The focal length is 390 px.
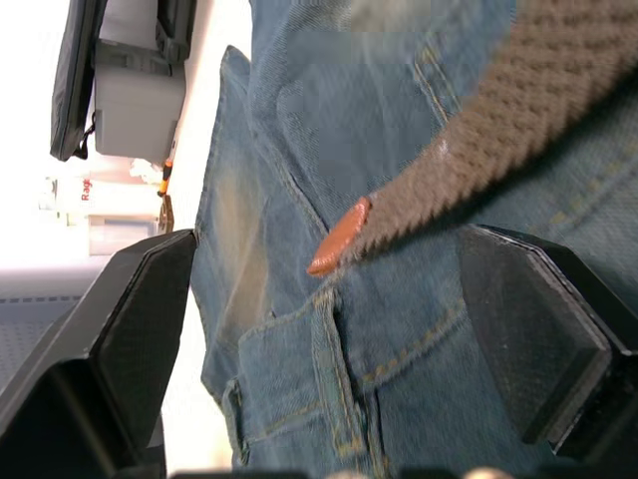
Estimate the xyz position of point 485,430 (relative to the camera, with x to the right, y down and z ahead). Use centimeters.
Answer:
(4.0, 4.6, 9.2)

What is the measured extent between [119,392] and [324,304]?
0.09 meters

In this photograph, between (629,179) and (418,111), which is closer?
(629,179)

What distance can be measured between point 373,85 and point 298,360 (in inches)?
4.55

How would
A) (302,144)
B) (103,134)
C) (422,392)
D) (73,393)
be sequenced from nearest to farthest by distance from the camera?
(73,393), (422,392), (302,144), (103,134)

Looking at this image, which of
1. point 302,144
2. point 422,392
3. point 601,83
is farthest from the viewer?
point 302,144

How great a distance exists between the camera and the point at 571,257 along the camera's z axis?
2.73 inches

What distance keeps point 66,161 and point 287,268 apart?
2.229 feet

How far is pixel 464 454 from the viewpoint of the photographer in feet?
0.32

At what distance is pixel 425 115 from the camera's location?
0.422ft

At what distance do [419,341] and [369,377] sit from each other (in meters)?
0.02

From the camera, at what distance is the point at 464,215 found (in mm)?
100

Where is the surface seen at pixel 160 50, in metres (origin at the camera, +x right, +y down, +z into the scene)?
(-0.248, -0.293, 0.610)

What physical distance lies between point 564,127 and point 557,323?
0.154ft

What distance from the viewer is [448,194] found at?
0.10 meters

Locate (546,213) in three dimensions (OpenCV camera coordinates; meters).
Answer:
(0.055, -0.006, 0.093)

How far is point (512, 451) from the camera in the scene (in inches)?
3.41

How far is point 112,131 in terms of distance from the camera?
2.250 feet

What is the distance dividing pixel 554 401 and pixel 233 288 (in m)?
0.29

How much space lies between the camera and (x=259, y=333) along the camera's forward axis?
0.701 feet

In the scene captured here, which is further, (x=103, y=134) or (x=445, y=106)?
(x=103, y=134)

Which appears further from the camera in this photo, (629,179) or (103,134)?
(103,134)

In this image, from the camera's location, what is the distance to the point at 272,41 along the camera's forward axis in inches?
8.68
